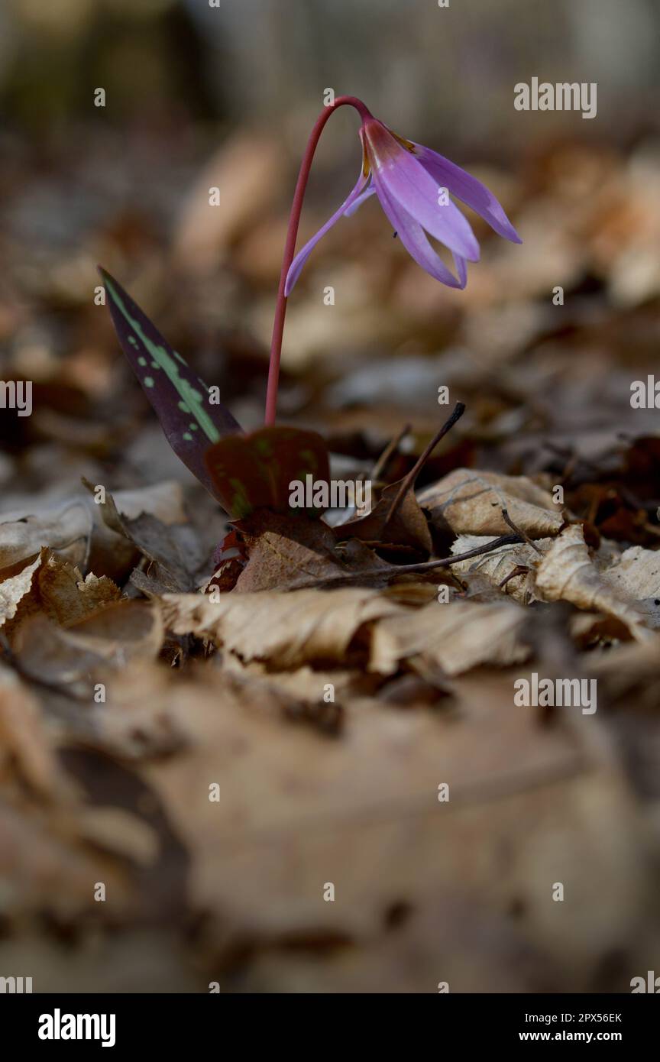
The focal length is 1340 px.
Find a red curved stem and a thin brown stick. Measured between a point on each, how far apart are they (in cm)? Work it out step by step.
Red curved stem: pixel (293, 242), depth ≈ 27.7 cm
Thin brown stick: pixel (423, 460), depth ≈ 26.1 cm
Gap across the image ≈ 5.3 cm
Depth gap = 27.7 − 26.1 = 1.6 cm
Distance = √(gap across the image² + depth gap²) = √(5.3² + 1.6²) = 5.5 cm
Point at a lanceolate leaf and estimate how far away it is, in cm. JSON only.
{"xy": [169, 386], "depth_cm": 27.6}
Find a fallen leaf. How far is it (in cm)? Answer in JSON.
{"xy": [279, 623], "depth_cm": 22.9}
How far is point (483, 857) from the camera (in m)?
0.190
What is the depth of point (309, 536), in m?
0.258
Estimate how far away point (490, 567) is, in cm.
26.7
